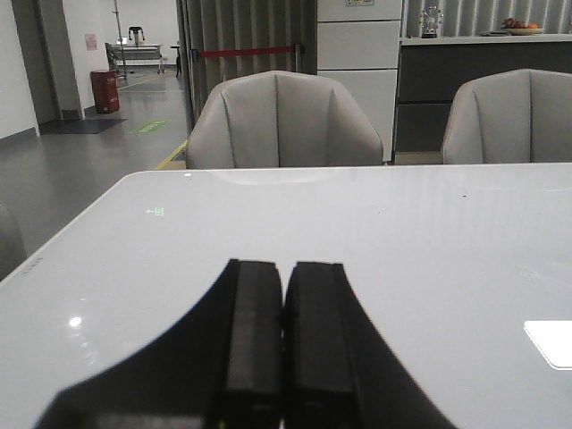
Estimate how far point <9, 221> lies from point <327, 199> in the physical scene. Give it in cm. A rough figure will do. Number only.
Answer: 53
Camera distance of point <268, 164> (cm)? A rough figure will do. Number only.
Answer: 116
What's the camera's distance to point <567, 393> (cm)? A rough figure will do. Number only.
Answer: 33
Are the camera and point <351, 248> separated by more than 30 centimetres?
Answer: yes
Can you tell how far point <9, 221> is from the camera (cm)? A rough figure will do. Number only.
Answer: 74
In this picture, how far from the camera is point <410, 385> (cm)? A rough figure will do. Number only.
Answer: 7
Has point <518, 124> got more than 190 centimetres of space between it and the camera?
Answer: no
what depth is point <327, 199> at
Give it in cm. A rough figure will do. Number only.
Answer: 73
